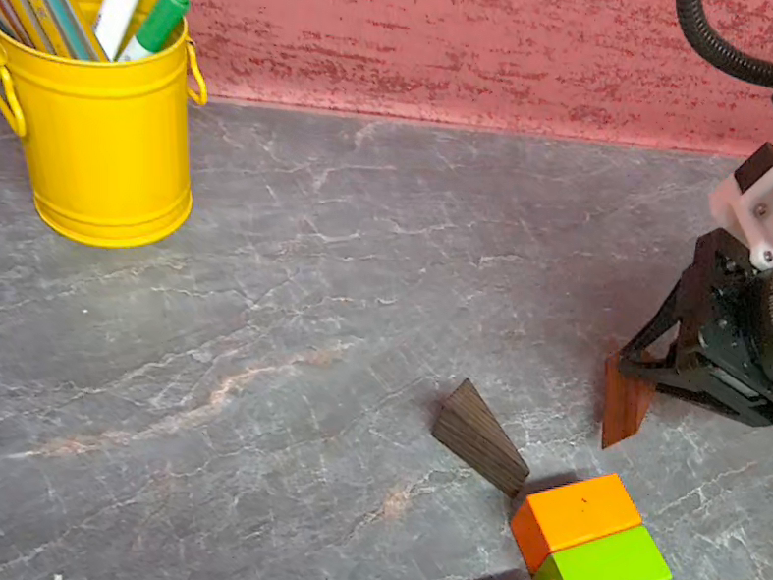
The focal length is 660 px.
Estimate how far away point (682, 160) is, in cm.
69.0
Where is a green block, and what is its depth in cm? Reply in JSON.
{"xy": [605, 575], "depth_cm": 33.0}
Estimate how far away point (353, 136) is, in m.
0.56
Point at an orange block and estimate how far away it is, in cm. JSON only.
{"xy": [573, 514], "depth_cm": 34.7}
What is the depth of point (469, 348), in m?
0.44
